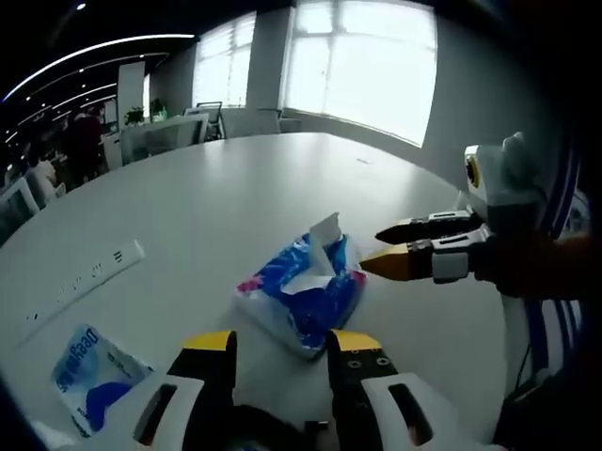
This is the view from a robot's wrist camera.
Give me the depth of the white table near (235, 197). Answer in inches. It's about 15.4 in away.
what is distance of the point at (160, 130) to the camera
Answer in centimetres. It's roughly 65.2 cm from the lens.
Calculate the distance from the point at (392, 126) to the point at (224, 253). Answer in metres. I get 1.938 m.
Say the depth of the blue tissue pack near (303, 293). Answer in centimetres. Maybe 17.5 cm.
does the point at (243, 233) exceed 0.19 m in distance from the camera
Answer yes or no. yes
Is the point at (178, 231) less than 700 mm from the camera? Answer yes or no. yes
